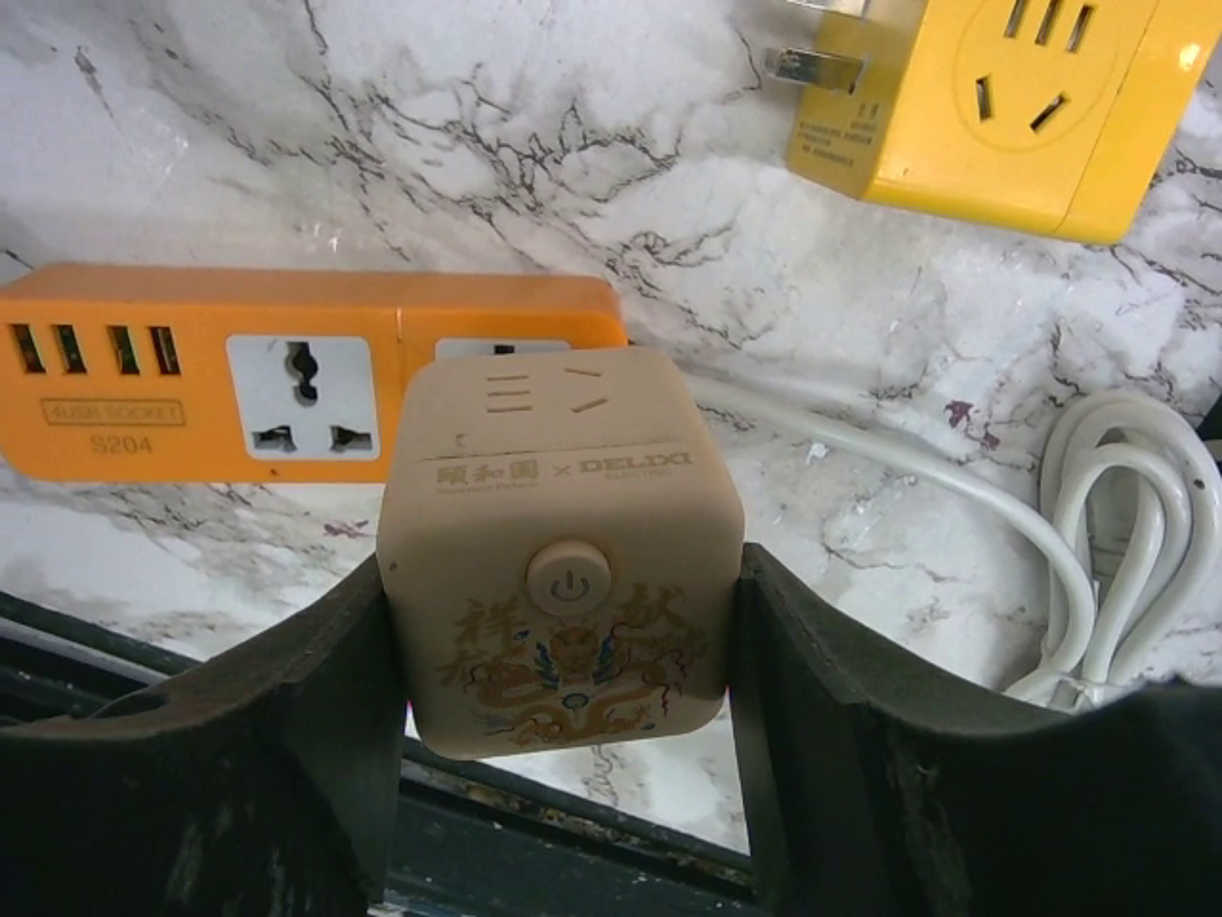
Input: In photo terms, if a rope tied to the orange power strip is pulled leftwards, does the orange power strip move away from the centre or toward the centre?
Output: away from the centre
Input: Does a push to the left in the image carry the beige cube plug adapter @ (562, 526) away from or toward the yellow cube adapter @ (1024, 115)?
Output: away from
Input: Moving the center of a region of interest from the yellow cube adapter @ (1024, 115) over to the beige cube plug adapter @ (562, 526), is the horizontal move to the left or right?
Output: left
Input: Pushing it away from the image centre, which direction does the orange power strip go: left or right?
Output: left
